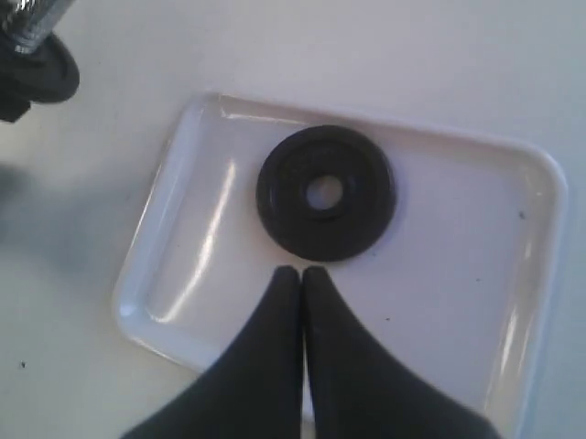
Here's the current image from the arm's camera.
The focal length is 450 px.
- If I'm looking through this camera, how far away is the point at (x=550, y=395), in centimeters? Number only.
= 25.2
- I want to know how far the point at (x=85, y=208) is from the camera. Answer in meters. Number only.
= 0.363
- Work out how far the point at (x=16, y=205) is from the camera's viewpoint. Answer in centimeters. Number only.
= 38.0
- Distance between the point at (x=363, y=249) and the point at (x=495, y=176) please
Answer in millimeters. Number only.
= 98
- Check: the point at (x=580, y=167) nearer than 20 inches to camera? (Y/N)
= Y
